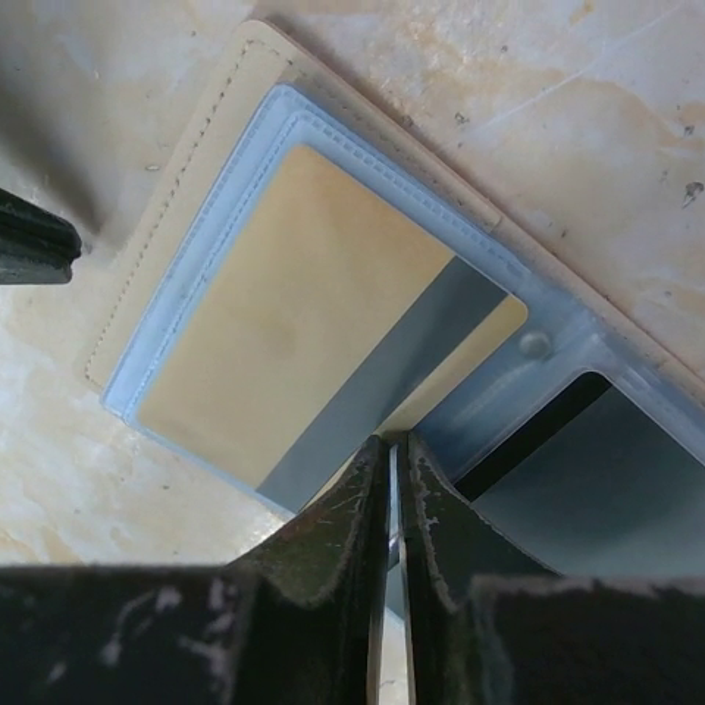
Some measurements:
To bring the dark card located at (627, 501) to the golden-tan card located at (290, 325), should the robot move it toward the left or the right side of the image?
left
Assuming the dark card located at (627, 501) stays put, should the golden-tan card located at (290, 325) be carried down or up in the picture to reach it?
down
